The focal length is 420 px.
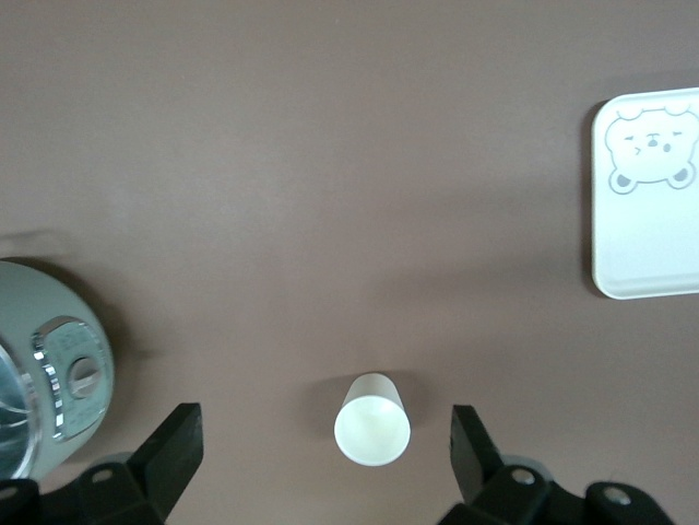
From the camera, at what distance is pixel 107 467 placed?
106 mm

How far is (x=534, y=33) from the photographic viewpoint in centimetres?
44.4

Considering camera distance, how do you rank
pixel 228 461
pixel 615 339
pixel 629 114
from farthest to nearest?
pixel 228 461
pixel 615 339
pixel 629 114

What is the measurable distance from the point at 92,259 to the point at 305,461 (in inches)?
13.92

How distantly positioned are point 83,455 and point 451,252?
525mm

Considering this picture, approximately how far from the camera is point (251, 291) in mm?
495

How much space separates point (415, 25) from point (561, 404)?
0.466 meters

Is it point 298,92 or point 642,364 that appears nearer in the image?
point 298,92

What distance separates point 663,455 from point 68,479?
29.58 inches

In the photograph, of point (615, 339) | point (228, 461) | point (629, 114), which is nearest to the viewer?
point (629, 114)

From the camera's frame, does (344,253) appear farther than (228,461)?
No

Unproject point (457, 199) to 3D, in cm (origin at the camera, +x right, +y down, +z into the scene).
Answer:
(11.6, -7.6, 47.3)

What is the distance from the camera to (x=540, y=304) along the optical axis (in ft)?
1.611

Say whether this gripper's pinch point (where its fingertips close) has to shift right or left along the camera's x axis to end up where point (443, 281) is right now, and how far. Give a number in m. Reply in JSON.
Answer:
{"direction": "right", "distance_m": 0.115}

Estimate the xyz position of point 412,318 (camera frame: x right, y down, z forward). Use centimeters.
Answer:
(6.9, 6.0, 49.7)

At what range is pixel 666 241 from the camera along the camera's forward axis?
47.3 cm

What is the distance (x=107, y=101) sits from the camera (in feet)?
1.517

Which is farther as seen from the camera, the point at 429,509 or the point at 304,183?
the point at 429,509

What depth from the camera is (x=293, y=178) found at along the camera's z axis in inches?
18.61

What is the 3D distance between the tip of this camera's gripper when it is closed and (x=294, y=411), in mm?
378

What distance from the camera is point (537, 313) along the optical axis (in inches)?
19.40

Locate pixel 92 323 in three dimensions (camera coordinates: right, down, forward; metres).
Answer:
(-0.287, 0.062, 0.463)

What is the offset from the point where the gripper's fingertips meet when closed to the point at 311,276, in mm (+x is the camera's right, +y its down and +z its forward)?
(-37, -52, 326)

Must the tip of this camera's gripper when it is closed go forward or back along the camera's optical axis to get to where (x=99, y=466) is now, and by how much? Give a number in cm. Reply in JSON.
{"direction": "back", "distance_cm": 5.8}

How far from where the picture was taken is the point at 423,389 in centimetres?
51.1

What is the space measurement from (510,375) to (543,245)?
0.159m

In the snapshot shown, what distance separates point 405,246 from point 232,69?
27.1 cm
